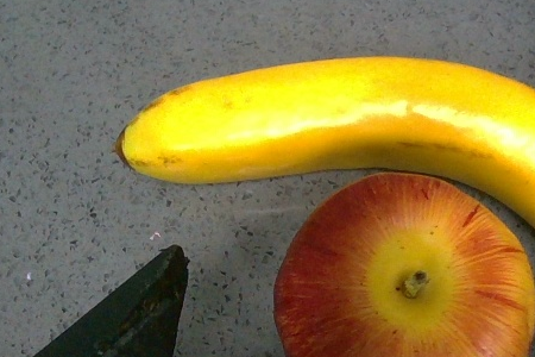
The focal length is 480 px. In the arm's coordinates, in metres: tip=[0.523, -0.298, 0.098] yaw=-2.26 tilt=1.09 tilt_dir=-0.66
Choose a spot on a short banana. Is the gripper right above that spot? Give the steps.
Short banana: at (394, 129)
Going straight down, the gripper lands at: (374, 266)
Gap right in the image: about 0.010 m
Gap up in the image: about 0.059 m
Image right, in the arm's axes = (cos(yaw), sin(yaw)) = (cos(-2.26), sin(-2.26)) = (-0.636, -0.772)
Image up, in the arm's axes = (-sin(yaw), cos(yaw)) = (0.772, -0.636)
Move = gap right * image right + gap up * image up = 0.010 * (-0.636, -0.772) + 0.059 * (0.772, -0.636) = (0.039, -0.045) m
Target = tip + move = (0.523, -0.298) + (0.039, -0.045) = (0.562, -0.343) m
Distance to move = sqrt(0.039^2 + (-0.045)^2) = 0.060 m
Lined up (within 0.02 m)? 0.060 >= 0.02, so no
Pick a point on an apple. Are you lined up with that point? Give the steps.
Apple: at (406, 300)
Going straight down, the gripper lands at: (374, 266)
Gap right in the image: about 0.007 m
Gap up in the image: about -0.007 m
Image right, in the arm's axes = (cos(yaw), sin(yaw)) = (cos(-2.26), sin(-2.26)) = (-0.636, -0.772)
Image up, in the arm's axes = (-sin(yaw), cos(yaw)) = (0.772, -0.636)
Move = gap right * image right + gap up * image up = 0.007 * (-0.636, -0.772) + (-0.007) * (0.772, -0.636) = (-0.010, -0.001) m
Target = tip + move = (0.523, -0.298) + (-0.010, -0.001) = (0.513, -0.299) m
Distance to move = sqrt((-0.010)^2 + (-0.001)^2) = 0.010 m
Lined up (within 0.02 m)? 0.010 < 0.02, so yes
